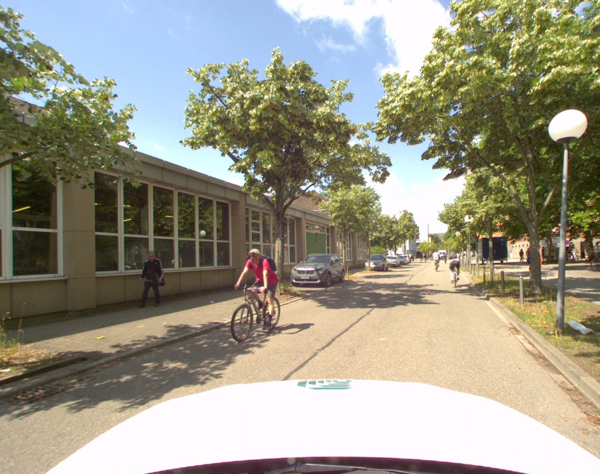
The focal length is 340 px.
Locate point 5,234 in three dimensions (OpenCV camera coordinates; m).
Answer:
(-6.79, -0.04, 8.20)

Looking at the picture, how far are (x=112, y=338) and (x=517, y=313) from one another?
8553 mm

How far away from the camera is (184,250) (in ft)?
48.6

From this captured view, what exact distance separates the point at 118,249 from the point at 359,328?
9738 mm

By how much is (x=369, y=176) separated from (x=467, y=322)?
21.3ft

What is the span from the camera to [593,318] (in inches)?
245

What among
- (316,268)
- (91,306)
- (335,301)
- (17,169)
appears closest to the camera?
(17,169)

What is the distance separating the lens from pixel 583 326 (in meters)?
5.81

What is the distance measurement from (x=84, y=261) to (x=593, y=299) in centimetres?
1397

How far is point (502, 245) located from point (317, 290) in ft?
98.5

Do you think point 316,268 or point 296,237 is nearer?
point 316,268

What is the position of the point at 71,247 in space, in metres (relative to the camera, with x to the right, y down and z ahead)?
(-6.00, 0.29, 9.22)

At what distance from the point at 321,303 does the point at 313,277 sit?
4.88 m

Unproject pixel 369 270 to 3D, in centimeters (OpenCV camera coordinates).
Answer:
(624, 299, 2934)

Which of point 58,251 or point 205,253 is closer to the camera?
point 58,251

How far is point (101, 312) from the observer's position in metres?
9.61

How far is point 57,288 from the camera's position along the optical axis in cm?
899

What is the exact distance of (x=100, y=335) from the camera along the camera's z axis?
6.89 metres

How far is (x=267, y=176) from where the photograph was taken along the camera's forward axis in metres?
10.4

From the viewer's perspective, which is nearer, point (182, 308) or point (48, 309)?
point (48, 309)

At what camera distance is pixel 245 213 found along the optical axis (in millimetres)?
16648

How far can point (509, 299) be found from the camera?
9.32 m

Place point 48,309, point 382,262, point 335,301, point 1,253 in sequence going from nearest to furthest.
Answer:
point 1,253, point 48,309, point 335,301, point 382,262
